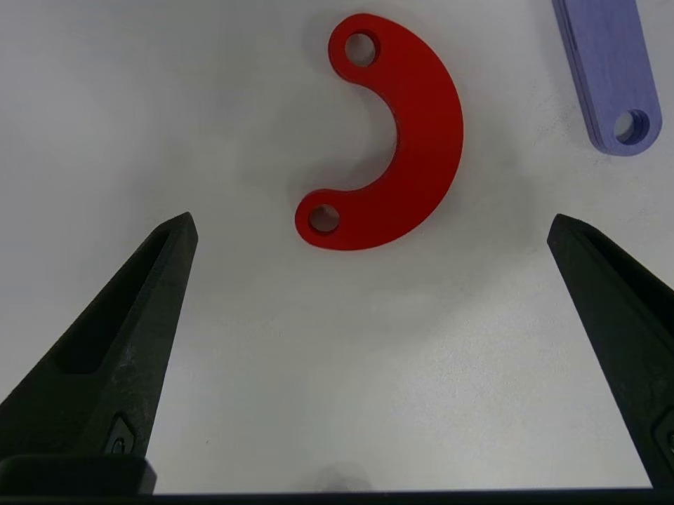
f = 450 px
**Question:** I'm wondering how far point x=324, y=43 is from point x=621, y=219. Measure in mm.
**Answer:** Around 108 mm

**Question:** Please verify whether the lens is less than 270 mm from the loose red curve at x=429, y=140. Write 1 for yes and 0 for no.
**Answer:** 1

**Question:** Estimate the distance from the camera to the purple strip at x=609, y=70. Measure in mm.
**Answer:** Around 126 mm

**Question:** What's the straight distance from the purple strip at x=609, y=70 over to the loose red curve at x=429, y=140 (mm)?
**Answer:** Around 54 mm

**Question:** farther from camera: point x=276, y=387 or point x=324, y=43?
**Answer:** Point x=276, y=387

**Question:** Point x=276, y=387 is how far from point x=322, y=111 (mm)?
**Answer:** Around 96 mm

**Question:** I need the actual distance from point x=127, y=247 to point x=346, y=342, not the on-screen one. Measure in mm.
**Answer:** Around 80 mm

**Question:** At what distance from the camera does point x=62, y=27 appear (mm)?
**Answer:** Around 133 mm

